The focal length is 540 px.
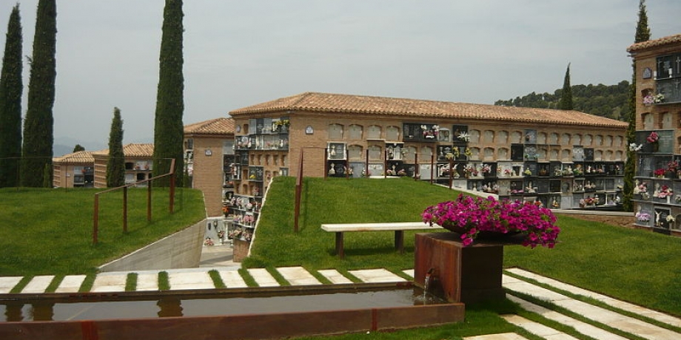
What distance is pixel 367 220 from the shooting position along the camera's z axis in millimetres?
14102

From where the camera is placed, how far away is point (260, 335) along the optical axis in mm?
5816

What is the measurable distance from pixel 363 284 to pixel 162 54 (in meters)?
24.5

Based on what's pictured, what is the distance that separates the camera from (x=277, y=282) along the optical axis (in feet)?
28.6

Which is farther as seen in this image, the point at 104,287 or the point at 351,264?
the point at 351,264

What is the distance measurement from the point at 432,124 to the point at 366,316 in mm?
24852

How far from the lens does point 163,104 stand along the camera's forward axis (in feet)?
93.2

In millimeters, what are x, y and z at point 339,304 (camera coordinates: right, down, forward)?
(-15, 1830, 7289)

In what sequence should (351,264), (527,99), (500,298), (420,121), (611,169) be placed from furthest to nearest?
(527,99), (611,169), (420,121), (351,264), (500,298)

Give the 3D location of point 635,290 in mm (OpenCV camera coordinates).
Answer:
(4922, 2019, 8977)

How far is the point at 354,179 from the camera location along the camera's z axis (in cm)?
1886

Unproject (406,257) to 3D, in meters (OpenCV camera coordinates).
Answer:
(1.36, 1.82, 11.15)

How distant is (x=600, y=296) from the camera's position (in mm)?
8680

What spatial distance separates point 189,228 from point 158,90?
688 inches

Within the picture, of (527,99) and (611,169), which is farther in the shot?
(527,99)

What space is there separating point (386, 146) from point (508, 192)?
9577 millimetres

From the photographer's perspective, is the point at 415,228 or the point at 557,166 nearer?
the point at 415,228

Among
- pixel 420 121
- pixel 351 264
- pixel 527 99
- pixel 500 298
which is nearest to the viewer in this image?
pixel 500 298

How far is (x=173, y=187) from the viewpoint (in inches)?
575

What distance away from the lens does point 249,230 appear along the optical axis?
2970cm

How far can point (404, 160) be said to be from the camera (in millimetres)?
29250

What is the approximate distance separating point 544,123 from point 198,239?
87.6ft

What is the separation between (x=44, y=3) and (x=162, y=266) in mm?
20214
